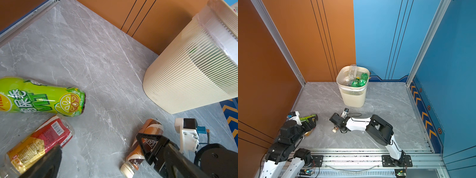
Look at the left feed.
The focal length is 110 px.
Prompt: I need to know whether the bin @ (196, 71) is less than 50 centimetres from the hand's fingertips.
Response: Yep

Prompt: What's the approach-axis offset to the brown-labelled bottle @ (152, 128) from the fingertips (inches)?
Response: To be level with the brown-labelled bottle @ (152, 128), the gripper must still advance 6.5 inches.

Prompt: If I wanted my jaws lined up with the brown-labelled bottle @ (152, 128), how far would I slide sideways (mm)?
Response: For the fingers to line up with the brown-labelled bottle @ (152, 128), the hand should shift 113 millimetres right.

